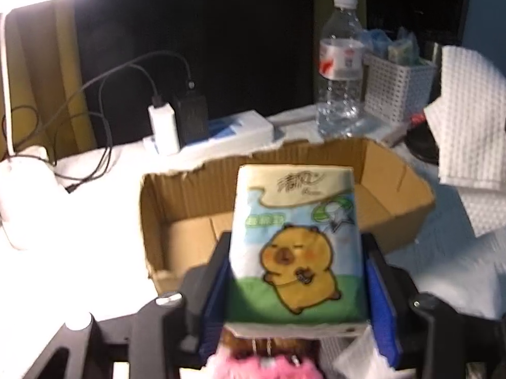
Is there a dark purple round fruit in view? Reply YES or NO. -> NO
At which pixel can you see the open brown cardboard box, and how far away, in inches? Answer "NOT_FOUND" if you can't see it. -> (195, 201), 12.4 in
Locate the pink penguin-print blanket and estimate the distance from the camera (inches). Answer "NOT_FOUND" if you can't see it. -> NOT_FOUND
Any worktop in view? Reply YES or NO. -> YES
